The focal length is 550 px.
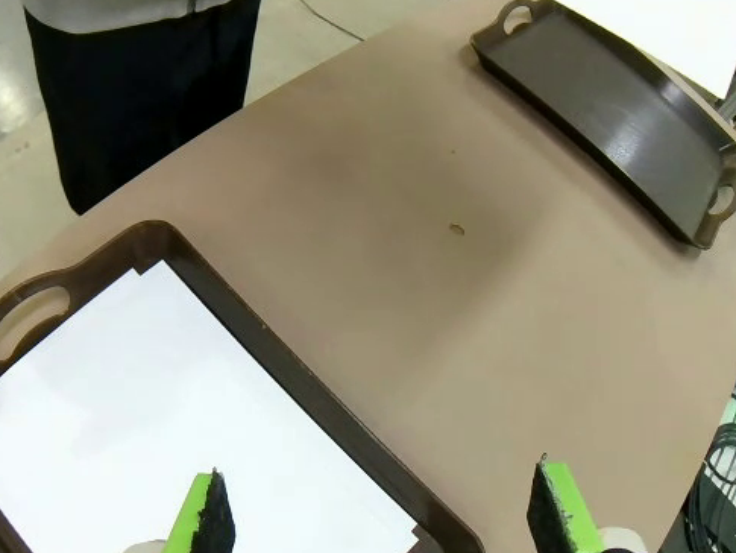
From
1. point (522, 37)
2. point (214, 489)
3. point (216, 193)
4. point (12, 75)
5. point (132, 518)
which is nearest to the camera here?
point (214, 489)

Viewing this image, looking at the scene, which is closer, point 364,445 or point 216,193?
point 364,445

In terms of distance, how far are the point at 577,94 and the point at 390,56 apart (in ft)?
0.838

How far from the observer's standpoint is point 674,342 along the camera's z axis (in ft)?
1.745

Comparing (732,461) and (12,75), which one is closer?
(732,461)

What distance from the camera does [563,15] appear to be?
2.488 feet

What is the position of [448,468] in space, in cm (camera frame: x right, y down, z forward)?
(6.5, 15.4, 41.8)

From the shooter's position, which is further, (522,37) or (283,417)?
(522,37)

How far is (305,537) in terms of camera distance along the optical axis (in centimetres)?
36.9

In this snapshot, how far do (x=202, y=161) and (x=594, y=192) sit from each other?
43.1cm

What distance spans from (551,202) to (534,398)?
0.735 feet

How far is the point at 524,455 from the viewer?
1.438ft

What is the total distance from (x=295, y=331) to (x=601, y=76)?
22.83 inches

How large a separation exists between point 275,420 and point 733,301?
57.1 centimetres

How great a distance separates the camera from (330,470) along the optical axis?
0.396 m

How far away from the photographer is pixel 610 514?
1.412 ft

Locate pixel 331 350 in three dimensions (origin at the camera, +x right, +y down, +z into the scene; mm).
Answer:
(-30, 60, 441)

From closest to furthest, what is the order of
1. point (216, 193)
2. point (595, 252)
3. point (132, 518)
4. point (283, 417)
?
point (132, 518) → point (283, 417) → point (216, 193) → point (595, 252)

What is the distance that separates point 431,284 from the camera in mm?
491

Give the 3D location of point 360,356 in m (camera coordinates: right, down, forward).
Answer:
(-0.006, 0.065, 0.445)

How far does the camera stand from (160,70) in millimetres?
574

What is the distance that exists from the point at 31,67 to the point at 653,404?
6.883ft

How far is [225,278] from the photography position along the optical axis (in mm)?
419
